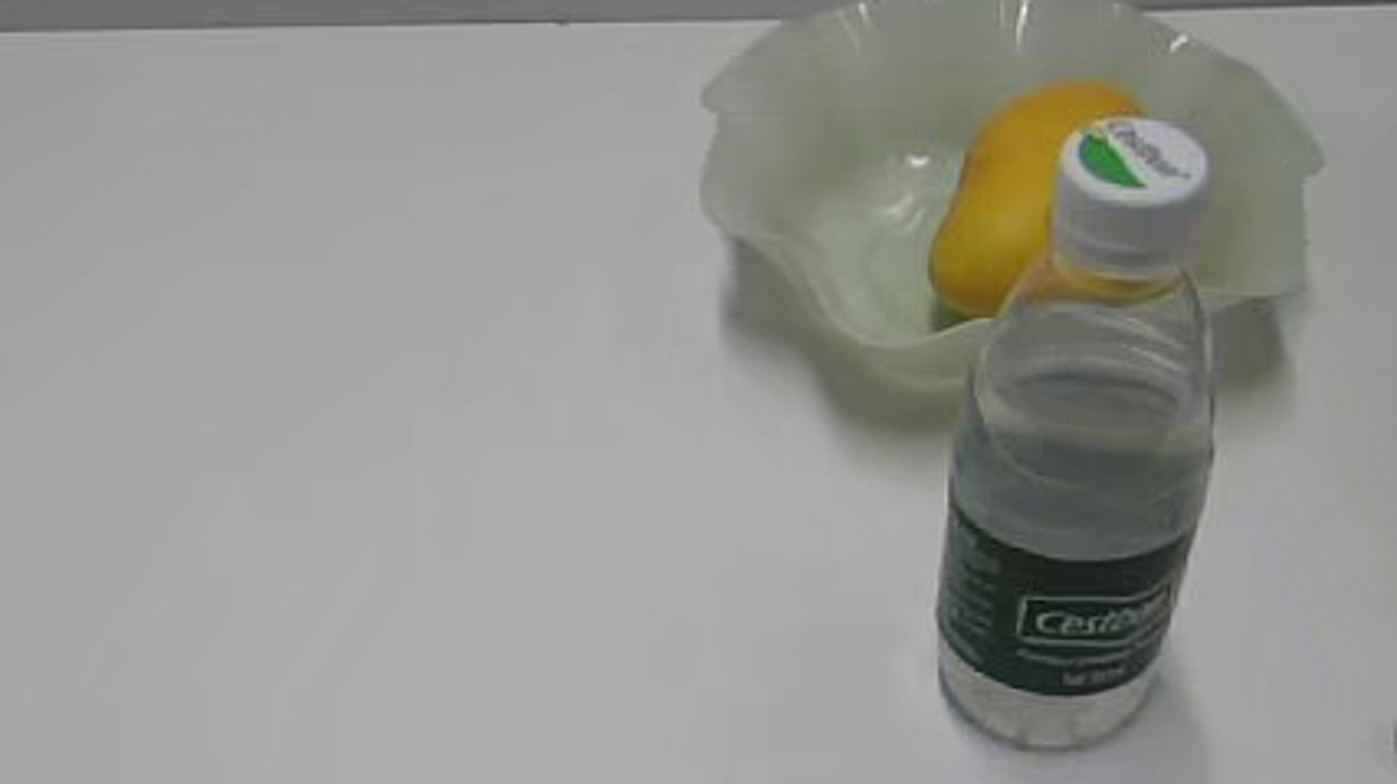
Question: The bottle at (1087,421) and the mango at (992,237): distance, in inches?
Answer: They're about 7.2 in apart.

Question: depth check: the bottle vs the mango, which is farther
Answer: Probably the mango.

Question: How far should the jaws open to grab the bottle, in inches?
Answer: Around 2.4 in across.

